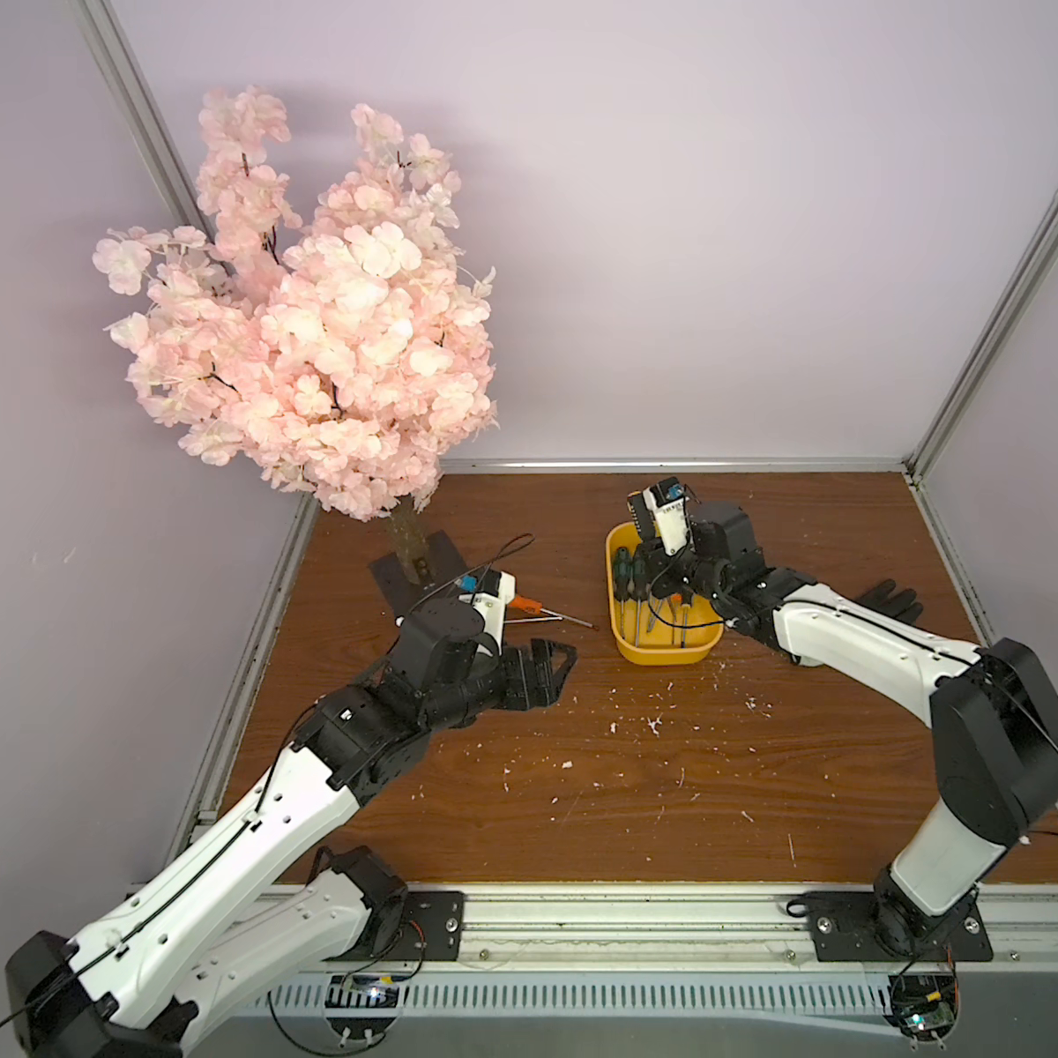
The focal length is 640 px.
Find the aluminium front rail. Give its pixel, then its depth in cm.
(1021, 928), 75.9 cm
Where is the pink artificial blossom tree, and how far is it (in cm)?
(336, 351), 59.1 cm
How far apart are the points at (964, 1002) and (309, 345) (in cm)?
96.9
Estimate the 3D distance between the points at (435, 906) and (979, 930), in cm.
63.5
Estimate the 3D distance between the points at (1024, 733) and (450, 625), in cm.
46.4
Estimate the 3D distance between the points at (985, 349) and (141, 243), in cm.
113.0
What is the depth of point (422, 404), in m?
0.70
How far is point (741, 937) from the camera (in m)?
0.74
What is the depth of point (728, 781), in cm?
86.3
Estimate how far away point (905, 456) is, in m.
1.27
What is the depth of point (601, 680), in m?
0.96
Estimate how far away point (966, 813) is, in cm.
49.3
